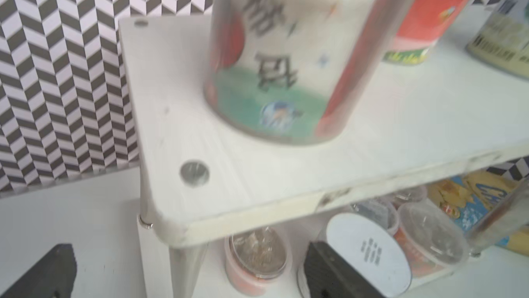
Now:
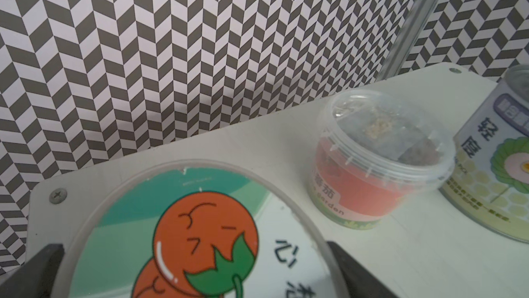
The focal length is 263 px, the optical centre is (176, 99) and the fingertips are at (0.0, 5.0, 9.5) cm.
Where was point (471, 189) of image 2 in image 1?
[503, 43]
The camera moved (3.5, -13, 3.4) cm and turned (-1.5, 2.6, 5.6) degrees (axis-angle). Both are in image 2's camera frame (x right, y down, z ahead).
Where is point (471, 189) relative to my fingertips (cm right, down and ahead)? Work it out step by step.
In image 1: (503, 43)
Lens distortion: small
With the camera's turn undone = (503, 43) rotated by (1.5, -2.6, -5.6) degrees = (470, 9)
Shift in y = 9 - 189 = -180 px
Pixels from centre = 9 - 99 = -90 px
Depth = (focal length * move down - pixels from centre * move ahead) / shift = (263 * (-13) - (-90) * 3.4) / (-180) = (-3419 - (-306)) / (-180) = -3113 / (-180) = 17.3 cm
Right of the camera ≈ 19.4 cm
Down from the camera ≈ 5.5 cm
From the fingertips = (right, down, depth) - fingertips = (19.4, 5.5, 17.3) - (0.0, 5.0, 9.5) = (19.4, 0.5, 7.8) cm
If I closed now, would that point be between the fingertips? no
